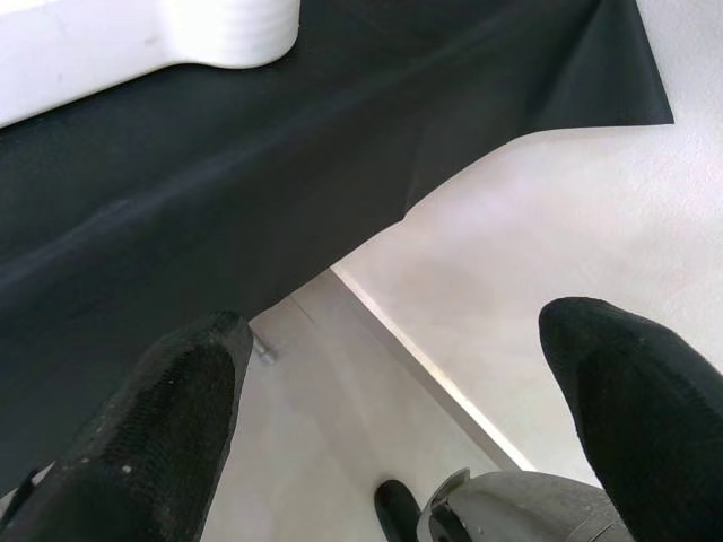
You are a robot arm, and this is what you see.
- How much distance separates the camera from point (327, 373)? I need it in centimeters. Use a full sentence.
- The distance between the lens and point (327, 373) is 87.3 centimeters.
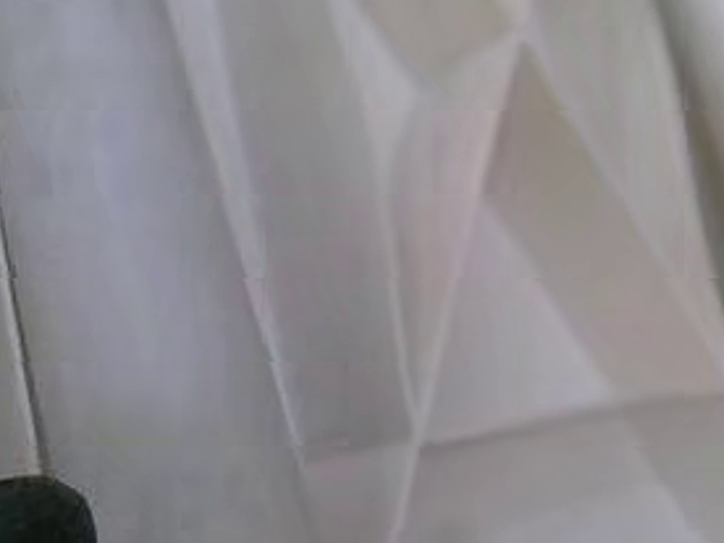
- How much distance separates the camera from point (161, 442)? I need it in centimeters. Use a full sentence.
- The distance between the lens and point (161, 442) is 13.1 centimeters.
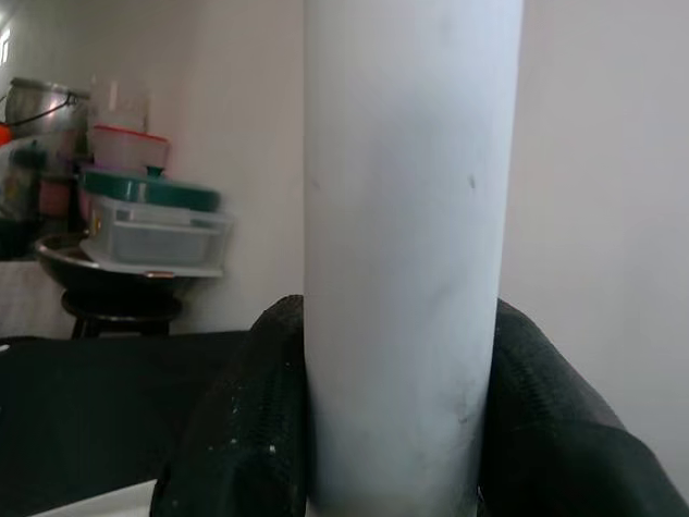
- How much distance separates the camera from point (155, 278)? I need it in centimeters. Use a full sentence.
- The distance between the lens and point (155, 278) is 88.8 centimeters.
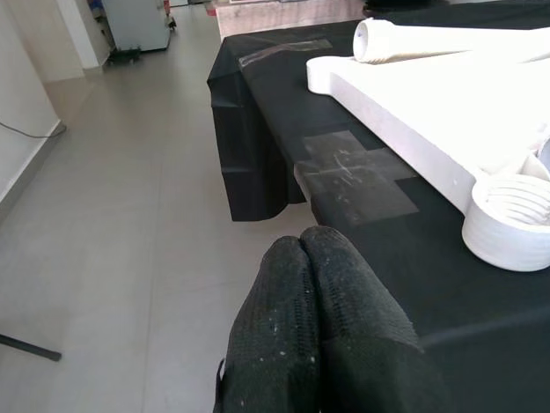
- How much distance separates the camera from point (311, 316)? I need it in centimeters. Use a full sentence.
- The distance between the lens and point (311, 316) is 6.6 centimeters.
